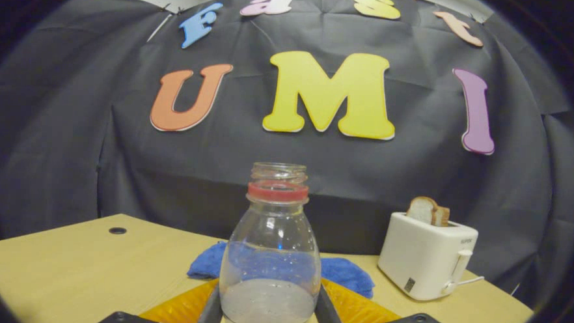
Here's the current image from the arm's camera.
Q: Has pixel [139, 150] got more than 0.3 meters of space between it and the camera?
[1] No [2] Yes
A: 2
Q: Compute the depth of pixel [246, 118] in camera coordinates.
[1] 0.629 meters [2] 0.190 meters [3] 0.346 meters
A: 1
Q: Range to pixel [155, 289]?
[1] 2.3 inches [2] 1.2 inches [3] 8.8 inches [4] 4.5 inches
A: 3
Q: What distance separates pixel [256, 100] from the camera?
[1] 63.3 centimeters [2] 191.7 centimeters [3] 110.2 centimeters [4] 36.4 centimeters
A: 1
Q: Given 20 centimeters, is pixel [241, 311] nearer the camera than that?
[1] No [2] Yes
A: 2
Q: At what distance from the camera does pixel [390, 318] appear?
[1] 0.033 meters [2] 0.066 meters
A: 2
